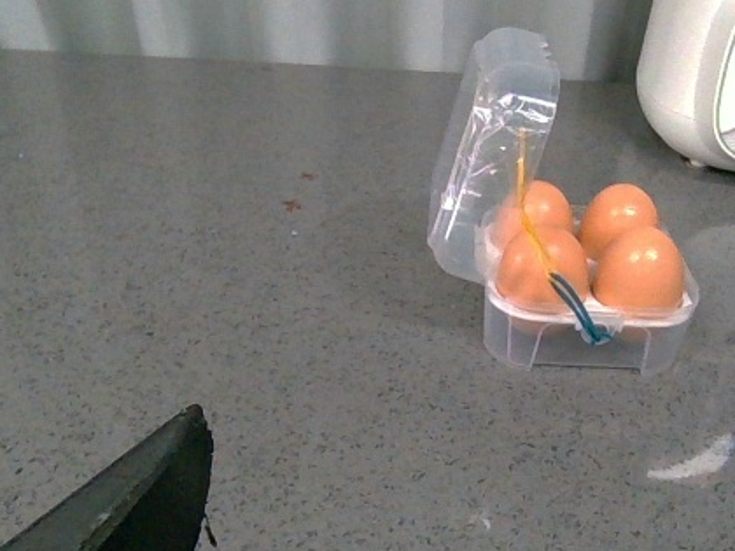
If I'm looking through this camera, how far away is the spot at pixel 608,41? (Unit: m)
0.713 metres
What's the distance to the spot at pixel 310,153 from the camera position? (Unit: m)
0.552 metres
I wonder if the spot at pixel 91,30 is further away from the camera than the spot at pixel 727,418. Answer yes or no.
yes
quick q: the spot at pixel 548,448 under 0.6 metres from the cam? Answer yes or no.
yes
